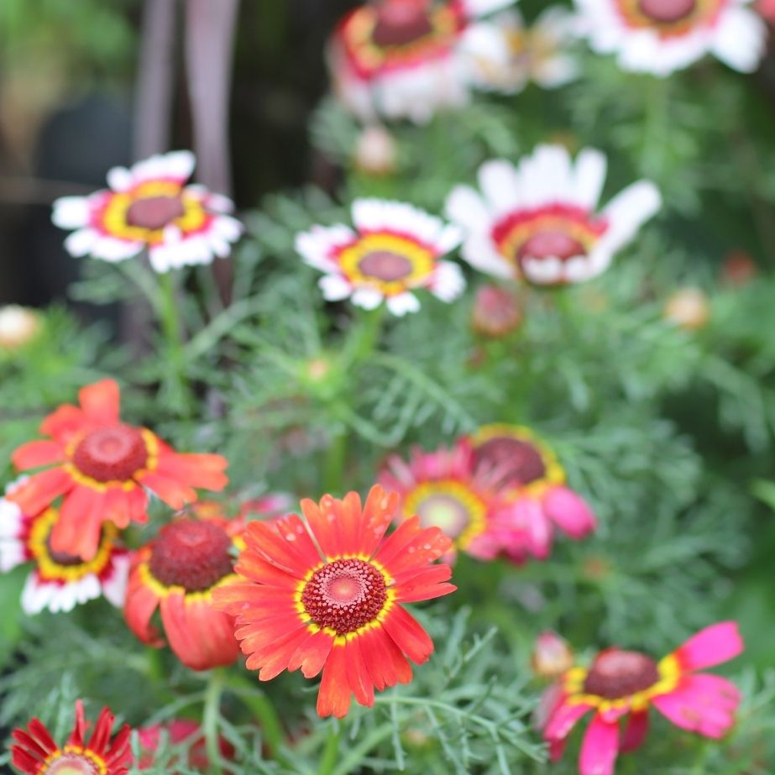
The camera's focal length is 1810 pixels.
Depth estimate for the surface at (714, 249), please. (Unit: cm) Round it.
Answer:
The camera is 63 centimetres from the surface at (714, 249).
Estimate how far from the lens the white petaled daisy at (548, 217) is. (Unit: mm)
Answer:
It's about 480 millimetres away.
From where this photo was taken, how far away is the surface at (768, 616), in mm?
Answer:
Approximately 501 millimetres.
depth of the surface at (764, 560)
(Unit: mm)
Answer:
516 millimetres.
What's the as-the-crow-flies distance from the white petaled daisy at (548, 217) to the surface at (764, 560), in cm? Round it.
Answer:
I get 12 centimetres.
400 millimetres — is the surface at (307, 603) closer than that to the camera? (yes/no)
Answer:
yes
